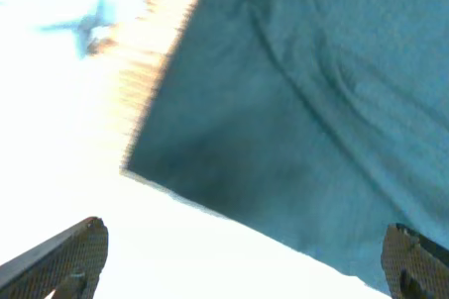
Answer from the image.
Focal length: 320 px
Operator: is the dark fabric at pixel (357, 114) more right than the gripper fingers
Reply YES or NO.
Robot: YES
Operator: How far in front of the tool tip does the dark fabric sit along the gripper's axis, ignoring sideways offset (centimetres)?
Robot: 12.0
